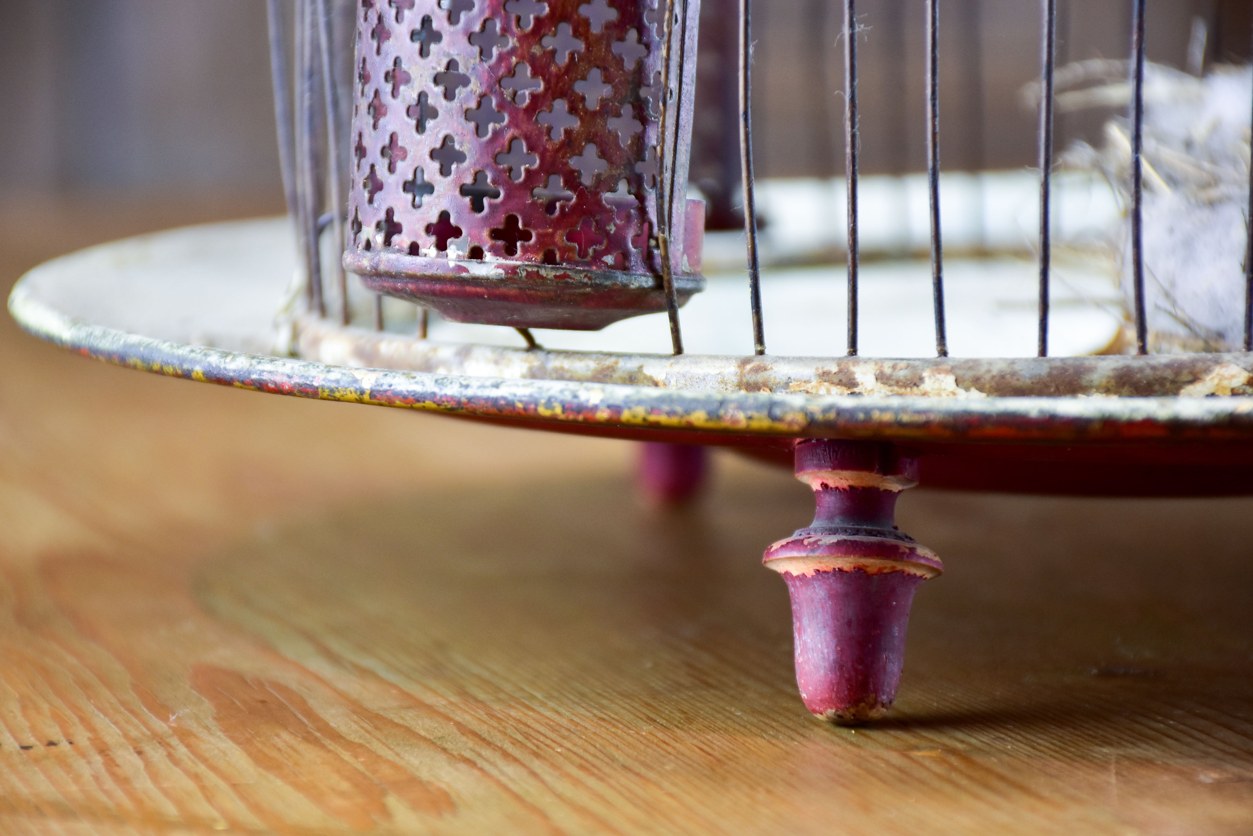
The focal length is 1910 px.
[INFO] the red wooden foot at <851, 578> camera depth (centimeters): 25.7
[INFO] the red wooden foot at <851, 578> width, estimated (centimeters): 2.4
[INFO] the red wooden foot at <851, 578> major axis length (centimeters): 3.8
